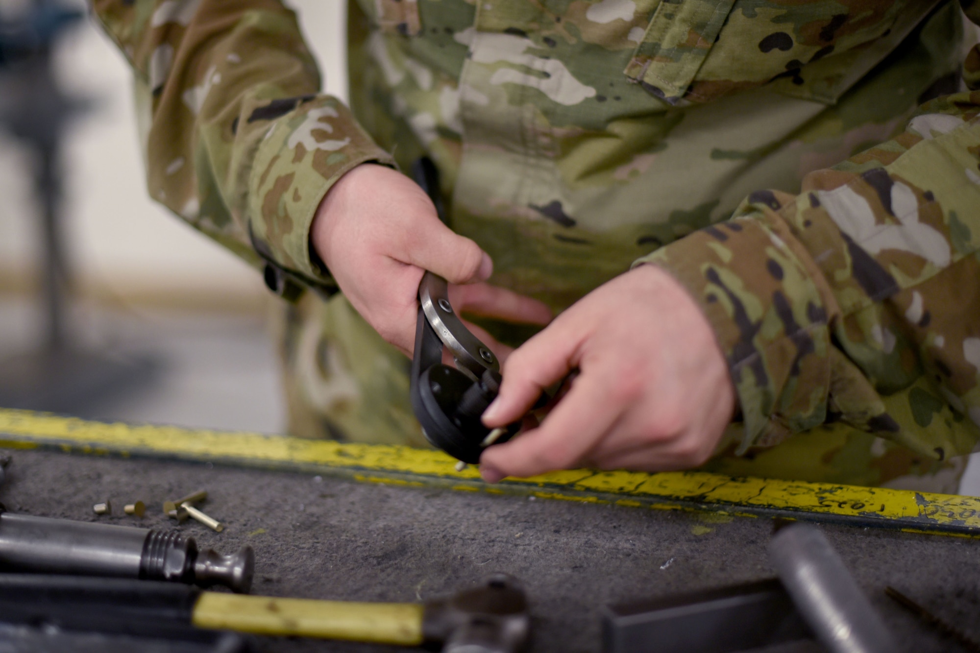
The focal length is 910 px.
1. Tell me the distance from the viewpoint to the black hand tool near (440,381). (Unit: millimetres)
The depth is 491 millimetres.
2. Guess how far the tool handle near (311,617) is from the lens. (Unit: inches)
16.8 inches.
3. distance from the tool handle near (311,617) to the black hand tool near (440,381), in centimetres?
It's about 13.7 centimetres.
